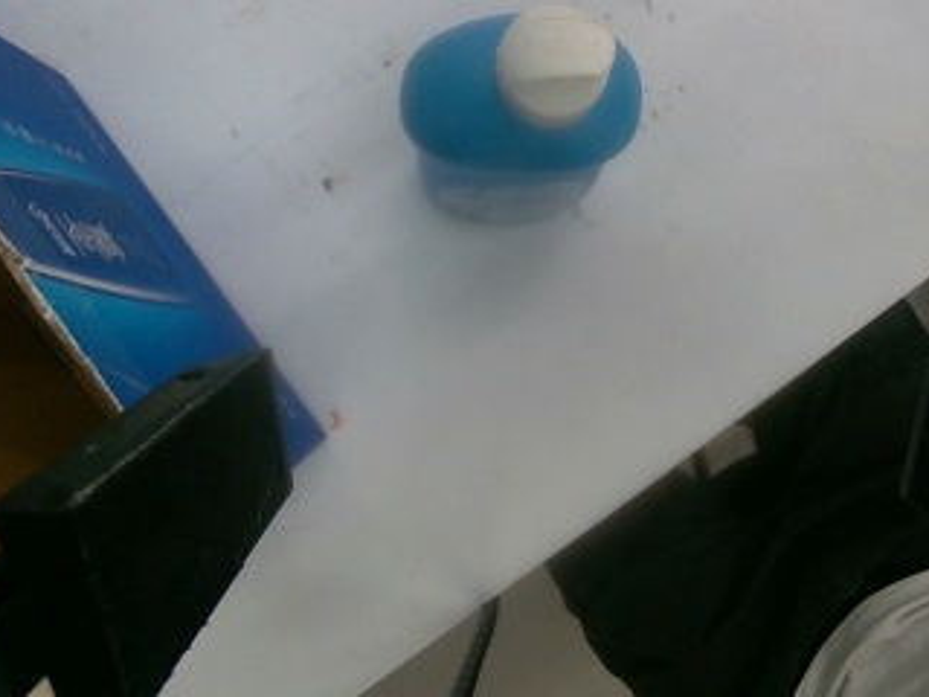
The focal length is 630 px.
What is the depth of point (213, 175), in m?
0.352
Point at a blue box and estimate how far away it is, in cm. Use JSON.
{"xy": [97, 254], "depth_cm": 24.5}
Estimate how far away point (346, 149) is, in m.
0.359
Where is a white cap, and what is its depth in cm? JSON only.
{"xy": [558, 47], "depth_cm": 17.6}
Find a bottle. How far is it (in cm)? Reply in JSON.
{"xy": [521, 79], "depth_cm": 18.1}
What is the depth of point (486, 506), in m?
0.383
